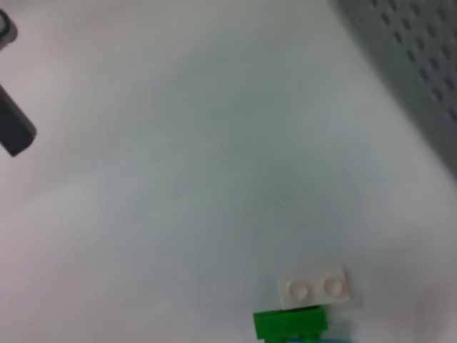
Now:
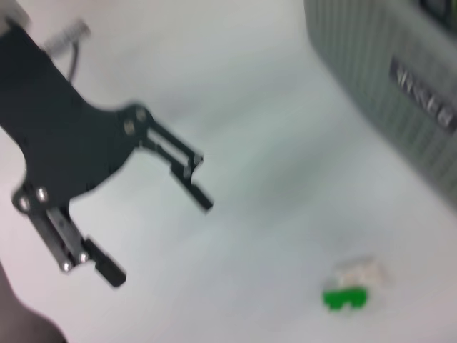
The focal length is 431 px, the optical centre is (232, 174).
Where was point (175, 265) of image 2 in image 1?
[13, 253]
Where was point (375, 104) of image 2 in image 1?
[376, 20]
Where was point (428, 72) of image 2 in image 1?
out of view
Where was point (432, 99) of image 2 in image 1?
out of view
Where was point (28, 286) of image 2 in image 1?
out of view
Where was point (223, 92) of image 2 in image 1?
out of view
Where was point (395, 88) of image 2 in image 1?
out of view
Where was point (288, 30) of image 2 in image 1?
out of view
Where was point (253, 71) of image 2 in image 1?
out of view
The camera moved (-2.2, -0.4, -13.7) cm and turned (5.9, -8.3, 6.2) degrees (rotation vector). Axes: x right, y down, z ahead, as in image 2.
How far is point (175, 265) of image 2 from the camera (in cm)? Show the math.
In image 1: (13, 253)
Lens distortion: small
Corrected for the turn = (13, 253) rotated by (-5.9, 8.3, -6.2) degrees = (94, 313)
Parallax in x = 94 - 175 = -81 px
Pixels from centre = 94 - 232 = -138 px
Depth = (focal length · move right - pixels from centre · move ahead) / parallax = (431 · (-2.2) - (-138) · (-13.7)) / (-81) = (-948.2 - 1890.6) / (-81) = -2838.8 / (-81) = 35.0 cm
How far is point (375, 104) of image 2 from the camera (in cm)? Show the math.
In image 1: (376, 20)
Lens distortion: small
Corrected for the turn = (376, 20) rotated by (-5.9, 8.3, -6.2) degrees = (427, 43)
Parallax in y = 43 - 104 = -61 px
Pixels from centre = 43 - 174 = -131 px
Depth = (focal length · move down - pixels from centre · move ahead) / parallax = (431 · (-0.4) - (-131) · (-13.7)) / (-61) = (-172.4 - 1794.7) / (-61) = -1967.1 / (-61) = 32.2 cm
